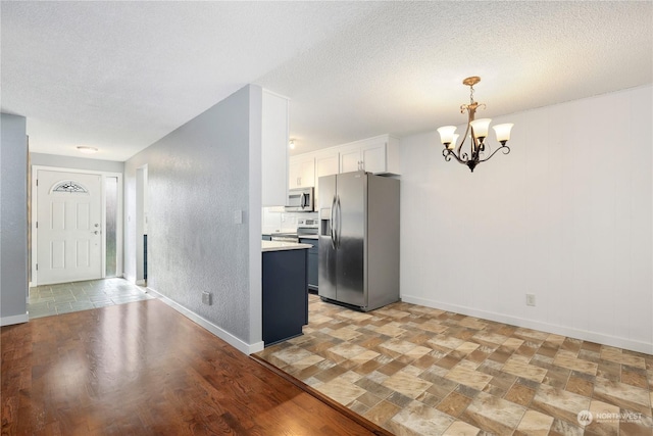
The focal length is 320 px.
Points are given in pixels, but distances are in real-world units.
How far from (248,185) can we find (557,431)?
2.66 metres

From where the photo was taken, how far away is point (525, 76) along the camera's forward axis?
2635 mm

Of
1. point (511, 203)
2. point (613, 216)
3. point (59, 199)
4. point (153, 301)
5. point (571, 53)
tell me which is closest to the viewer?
point (571, 53)

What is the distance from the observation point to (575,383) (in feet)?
7.48

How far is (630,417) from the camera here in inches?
74.7

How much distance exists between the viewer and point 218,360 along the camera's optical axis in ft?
8.80

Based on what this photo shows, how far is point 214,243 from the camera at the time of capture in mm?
3311

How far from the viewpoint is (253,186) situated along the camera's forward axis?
2.83 meters

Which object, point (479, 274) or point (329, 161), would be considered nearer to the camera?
point (479, 274)

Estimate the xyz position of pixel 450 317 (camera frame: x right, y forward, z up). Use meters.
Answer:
(1.49, 3.86, -1.19)

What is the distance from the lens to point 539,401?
2059mm

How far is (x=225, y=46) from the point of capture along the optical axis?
7.24ft

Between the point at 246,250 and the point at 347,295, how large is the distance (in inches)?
72.9

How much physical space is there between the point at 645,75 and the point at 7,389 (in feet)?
17.5

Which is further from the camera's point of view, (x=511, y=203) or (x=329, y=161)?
(x=329, y=161)

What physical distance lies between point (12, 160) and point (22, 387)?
8.75ft

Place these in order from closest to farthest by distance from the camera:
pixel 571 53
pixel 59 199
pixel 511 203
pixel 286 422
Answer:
pixel 286 422 → pixel 571 53 → pixel 511 203 → pixel 59 199

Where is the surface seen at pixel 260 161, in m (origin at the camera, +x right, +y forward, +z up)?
(-0.59, 2.89, 0.50)

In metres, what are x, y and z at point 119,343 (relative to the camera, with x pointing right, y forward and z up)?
(-1.95, 3.04, -1.19)

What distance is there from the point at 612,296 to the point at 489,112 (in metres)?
2.14

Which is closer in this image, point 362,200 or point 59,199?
point 362,200

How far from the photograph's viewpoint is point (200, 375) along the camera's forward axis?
244 centimetres

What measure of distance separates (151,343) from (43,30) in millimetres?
2590
